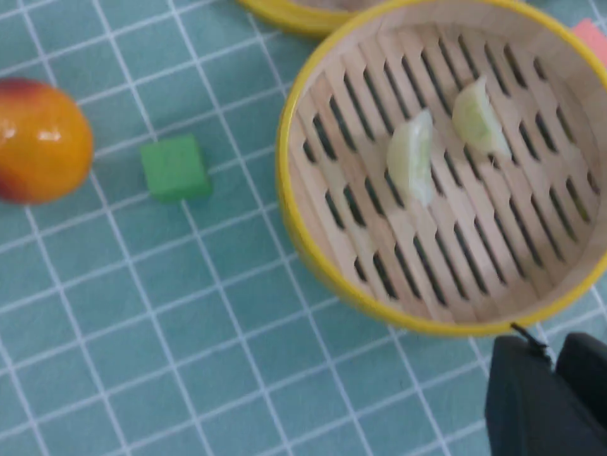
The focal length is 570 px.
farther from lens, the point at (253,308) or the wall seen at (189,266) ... not in the image
slatted bamboo steamer (x, y) ... (283,183)
